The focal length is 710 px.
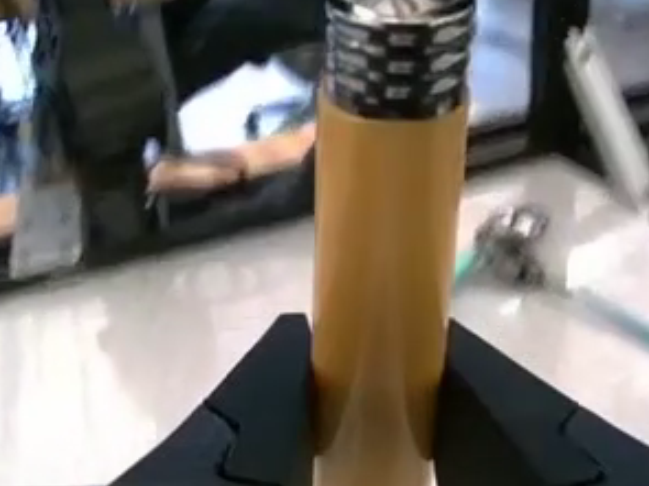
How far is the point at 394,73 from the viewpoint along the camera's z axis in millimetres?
71

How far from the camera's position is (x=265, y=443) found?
0.225 feet

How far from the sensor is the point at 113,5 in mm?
465

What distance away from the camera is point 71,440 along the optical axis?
1.229 ft

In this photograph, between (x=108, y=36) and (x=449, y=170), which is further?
(x=108, y=36)

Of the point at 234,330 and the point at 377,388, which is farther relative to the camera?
the point at 234,330

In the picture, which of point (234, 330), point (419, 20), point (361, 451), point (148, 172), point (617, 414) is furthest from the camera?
point (148, 172)

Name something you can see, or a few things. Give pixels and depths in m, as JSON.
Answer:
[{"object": "spoon", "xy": [379, 284], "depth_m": 0.080}]

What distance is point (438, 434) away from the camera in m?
0.097

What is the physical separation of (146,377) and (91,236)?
0.151 meters

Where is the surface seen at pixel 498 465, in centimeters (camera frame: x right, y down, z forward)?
(1.8, 2.3, 7.6)

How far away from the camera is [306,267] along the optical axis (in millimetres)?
496

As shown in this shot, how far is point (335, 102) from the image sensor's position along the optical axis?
7.4 cm

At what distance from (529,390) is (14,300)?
1.591 ft

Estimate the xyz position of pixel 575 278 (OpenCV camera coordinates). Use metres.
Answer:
(0.157, 0.022, 0.451)

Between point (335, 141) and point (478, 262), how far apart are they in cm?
40.7

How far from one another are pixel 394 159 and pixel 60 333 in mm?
431

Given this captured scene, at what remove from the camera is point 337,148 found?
0.248ft
